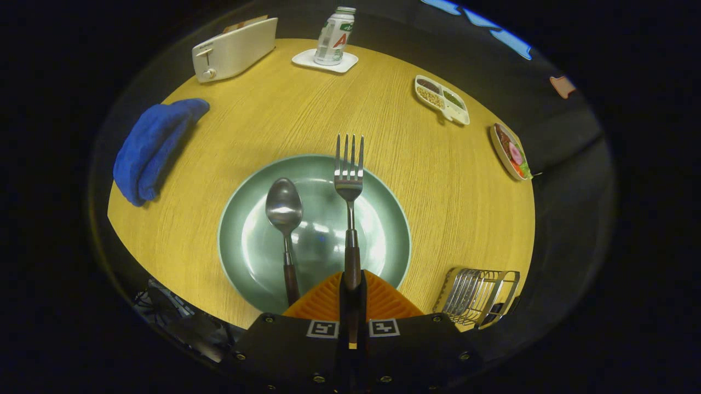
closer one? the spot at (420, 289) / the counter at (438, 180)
spot at (420, 289)
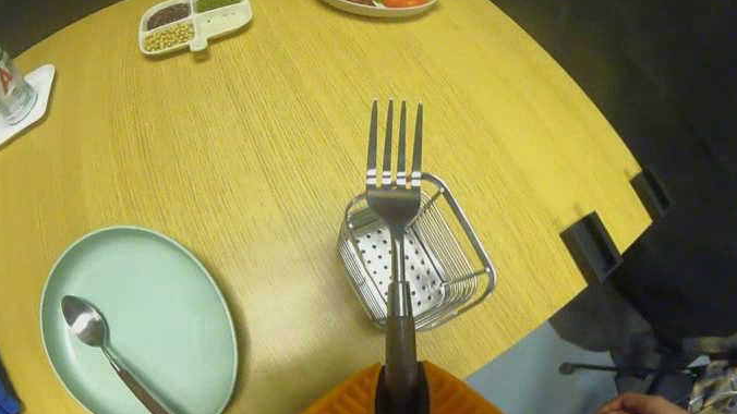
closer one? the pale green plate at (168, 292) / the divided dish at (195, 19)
pale green plate
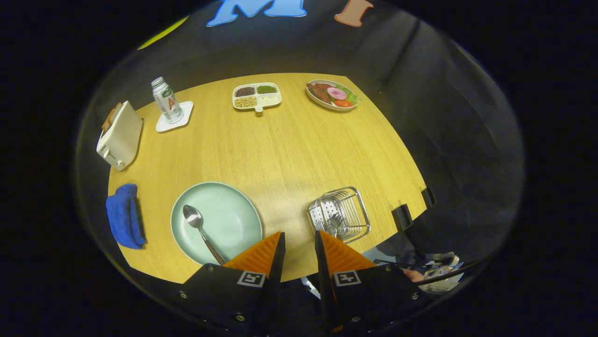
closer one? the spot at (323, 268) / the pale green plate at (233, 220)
spot at (323, 268)
